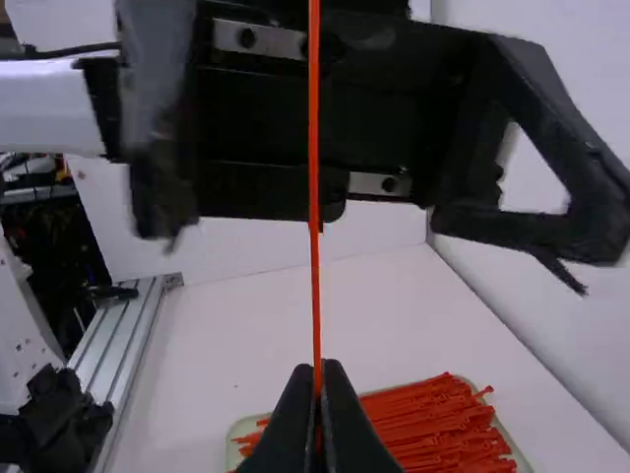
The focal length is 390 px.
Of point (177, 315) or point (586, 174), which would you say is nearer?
point (586, 174)

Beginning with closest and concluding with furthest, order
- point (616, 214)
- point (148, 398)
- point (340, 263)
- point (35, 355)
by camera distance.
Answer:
point (616, 214), point (35, 355), point (148, 398), point (340, 263)

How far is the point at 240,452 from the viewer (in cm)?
52.6

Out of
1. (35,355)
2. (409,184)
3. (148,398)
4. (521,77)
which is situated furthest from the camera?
(148,398)

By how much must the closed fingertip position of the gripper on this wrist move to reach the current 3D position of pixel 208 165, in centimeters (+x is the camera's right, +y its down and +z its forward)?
(-3.6, -6.0, 3.1)

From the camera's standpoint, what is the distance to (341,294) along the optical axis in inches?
33.18

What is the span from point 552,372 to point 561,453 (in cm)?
16.8

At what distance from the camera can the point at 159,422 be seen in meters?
0.587

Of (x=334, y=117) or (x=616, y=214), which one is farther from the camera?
(x=334, y=117)

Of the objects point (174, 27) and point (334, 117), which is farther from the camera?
point (334, 117)

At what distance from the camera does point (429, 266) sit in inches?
35.76

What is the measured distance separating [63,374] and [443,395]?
0.498m

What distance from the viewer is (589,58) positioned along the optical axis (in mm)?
477

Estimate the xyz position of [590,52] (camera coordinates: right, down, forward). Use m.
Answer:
(0.340, -0.234, 0.474)

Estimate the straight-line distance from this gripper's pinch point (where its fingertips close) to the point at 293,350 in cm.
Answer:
63.0

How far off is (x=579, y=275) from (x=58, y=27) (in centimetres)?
94.5

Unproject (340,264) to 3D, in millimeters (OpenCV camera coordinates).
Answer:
(59, 58, 955)

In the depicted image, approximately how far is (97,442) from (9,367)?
0.695ft

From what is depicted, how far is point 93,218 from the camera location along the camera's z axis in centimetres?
83.0

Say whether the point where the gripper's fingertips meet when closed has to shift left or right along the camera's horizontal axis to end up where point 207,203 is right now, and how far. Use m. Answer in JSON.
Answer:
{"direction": "left", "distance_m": 0.038}

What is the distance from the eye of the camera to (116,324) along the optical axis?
0.760 meters

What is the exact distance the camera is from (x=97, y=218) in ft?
2.729

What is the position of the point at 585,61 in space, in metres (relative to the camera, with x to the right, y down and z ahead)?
(0.340, -0.227, 0.483)

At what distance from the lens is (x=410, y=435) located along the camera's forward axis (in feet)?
1.691

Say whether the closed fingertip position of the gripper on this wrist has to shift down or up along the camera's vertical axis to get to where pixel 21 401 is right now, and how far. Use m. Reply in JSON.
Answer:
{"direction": "down", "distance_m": 0.127}

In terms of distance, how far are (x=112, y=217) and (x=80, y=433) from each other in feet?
1.541

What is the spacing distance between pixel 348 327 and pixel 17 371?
51.2 cm
